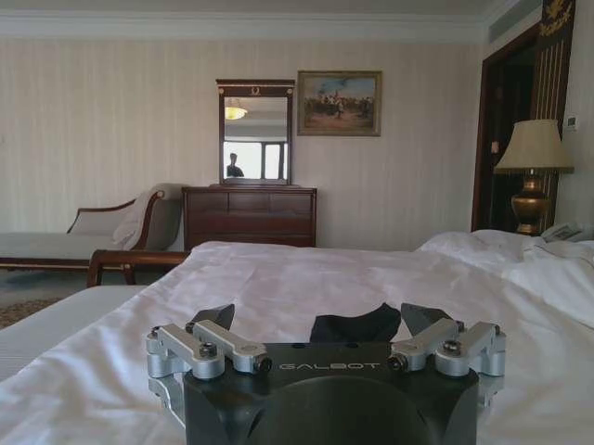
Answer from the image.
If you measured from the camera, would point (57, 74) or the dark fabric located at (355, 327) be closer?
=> The dark fabric located at (355, 327).
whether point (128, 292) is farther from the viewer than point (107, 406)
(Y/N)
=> Y.
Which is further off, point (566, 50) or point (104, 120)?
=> Point (104, 120).
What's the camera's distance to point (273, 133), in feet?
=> Around 11.4 feet.
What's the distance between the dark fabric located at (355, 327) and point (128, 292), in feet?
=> Around 4.1 feet.
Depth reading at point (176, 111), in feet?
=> Around 11.5 feet.
